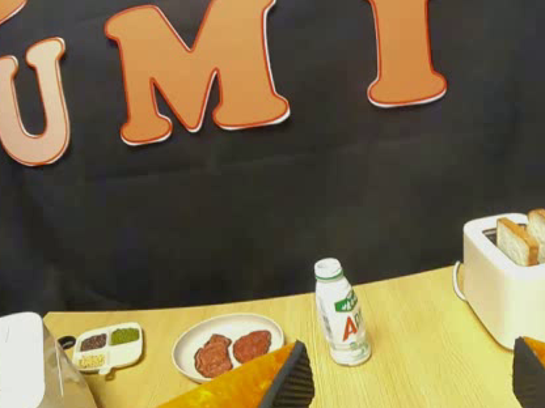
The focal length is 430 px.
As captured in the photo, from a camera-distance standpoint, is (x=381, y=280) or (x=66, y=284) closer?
(x=381, y=280)

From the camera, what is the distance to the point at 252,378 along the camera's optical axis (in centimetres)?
12.7

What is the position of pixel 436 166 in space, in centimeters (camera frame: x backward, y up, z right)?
(-76.4, 8.0, 31.5)

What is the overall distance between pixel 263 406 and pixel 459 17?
784 millimetres

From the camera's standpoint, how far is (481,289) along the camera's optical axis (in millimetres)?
562

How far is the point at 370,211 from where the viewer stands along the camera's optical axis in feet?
2.664

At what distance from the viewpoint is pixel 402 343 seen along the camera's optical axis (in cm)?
60.2

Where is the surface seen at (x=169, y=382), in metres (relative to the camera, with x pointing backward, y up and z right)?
(-0.645, -0.338, -0.196)

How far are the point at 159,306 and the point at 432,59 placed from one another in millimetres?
825

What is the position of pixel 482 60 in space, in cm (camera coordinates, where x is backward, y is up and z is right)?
(-67.5, 30.7, 38.3)

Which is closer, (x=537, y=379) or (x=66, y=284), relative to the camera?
(x=537, y=379)

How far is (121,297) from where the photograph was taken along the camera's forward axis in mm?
969

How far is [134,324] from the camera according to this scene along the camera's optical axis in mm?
831

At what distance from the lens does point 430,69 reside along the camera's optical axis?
2.279 ft

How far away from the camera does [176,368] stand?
0.642 m

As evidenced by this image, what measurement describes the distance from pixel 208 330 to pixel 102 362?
0.233 metres

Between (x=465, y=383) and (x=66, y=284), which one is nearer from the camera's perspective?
(x=465, y=383)

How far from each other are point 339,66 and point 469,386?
629 mm

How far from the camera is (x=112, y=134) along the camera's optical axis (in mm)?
808

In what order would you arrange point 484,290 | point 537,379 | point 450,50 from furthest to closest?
point 450,50 → point 484,290 → point 537,379

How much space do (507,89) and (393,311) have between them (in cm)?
52.8

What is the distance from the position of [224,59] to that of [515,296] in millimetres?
647

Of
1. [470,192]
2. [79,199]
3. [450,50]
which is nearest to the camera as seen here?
[450,50]
